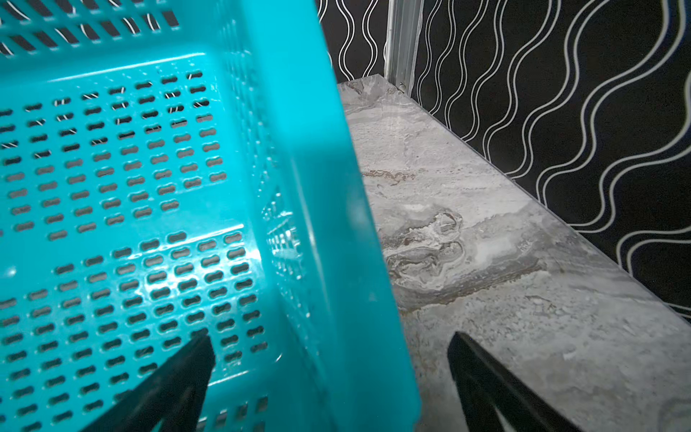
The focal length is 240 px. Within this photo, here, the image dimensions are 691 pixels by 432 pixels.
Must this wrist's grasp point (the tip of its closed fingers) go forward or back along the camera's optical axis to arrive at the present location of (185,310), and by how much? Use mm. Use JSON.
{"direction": "forward", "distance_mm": 54}

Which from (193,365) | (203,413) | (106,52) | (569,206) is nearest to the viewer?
(193,365)

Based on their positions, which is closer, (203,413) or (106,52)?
(203,413)

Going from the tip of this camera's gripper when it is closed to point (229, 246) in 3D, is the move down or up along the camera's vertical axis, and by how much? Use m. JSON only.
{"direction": "up", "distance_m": 0.030}

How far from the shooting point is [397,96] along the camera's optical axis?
0.39 metres

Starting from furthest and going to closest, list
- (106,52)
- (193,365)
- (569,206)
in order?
(569,206), (106,52), (193,365)

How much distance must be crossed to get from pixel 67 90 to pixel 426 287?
0.28 metres

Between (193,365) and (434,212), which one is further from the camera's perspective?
(434,212)

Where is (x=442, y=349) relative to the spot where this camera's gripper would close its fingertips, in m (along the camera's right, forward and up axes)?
(0.069, 0.062, -0.032)

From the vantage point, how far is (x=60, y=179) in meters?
0.15

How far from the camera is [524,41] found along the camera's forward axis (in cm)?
21.3

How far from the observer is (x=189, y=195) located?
158 millimetres

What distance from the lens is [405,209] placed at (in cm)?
23.4

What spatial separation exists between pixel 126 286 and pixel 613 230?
0.35m

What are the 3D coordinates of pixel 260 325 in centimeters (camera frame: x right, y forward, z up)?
(-4.7, 15.1, -6.6)

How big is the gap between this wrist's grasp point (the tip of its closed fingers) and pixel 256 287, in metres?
0.08

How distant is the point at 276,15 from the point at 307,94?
0.070 feet

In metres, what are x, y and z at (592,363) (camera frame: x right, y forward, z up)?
(0.153, 0.143, -0.084)

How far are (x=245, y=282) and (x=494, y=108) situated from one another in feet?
0.93

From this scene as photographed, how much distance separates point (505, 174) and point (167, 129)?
31.0 cm

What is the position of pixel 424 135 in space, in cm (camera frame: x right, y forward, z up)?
(11.6, 31.6, 9.4)

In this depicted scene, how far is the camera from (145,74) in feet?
0.54

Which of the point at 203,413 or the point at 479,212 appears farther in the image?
the point at 479,212

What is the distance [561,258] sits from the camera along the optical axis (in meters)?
0.20

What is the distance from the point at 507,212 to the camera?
0.23 metres

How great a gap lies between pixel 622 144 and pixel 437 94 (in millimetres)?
199

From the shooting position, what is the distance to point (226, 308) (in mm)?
151
